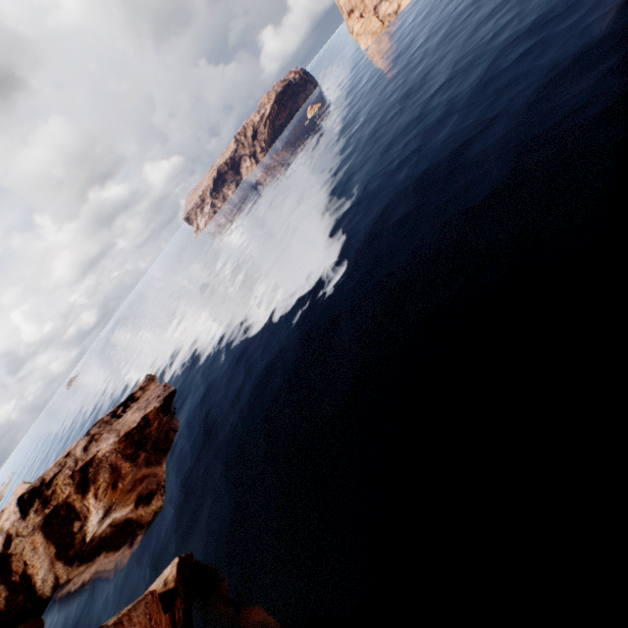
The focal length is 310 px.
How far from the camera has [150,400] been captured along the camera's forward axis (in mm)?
50312

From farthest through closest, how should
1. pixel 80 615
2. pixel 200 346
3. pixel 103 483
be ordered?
pixel 200 346 > pixel 103 483 > pixel 80 615

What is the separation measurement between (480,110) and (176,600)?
4633 cm

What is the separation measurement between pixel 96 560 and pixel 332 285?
41806 millimetres

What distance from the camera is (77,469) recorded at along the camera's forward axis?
42875mm

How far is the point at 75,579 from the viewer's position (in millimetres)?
37812

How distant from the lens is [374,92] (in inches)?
2559

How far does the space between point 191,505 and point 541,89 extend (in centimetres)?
4638

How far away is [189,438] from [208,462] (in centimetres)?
733

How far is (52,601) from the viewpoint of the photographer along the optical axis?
39.0 meters

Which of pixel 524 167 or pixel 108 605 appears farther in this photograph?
pixel 108 605

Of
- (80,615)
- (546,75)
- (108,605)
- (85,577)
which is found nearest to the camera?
(546,75)

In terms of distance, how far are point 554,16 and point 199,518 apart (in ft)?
186

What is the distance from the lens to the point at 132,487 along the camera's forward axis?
1607 inches

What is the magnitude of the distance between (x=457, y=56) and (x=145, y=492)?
226 ft

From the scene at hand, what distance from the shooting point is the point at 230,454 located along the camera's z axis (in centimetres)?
2864

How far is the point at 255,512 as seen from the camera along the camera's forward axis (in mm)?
22203

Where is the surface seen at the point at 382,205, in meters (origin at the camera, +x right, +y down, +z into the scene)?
(7.45, -11.85, 34.31)

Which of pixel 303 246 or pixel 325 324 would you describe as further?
pixel 303 246

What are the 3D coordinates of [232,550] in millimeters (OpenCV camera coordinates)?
(-5679, 16426, 21766)

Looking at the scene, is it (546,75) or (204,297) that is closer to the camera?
(546,75)

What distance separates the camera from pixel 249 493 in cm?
2380

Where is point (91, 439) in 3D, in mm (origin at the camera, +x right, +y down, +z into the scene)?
(-33157, 18664, 46844)
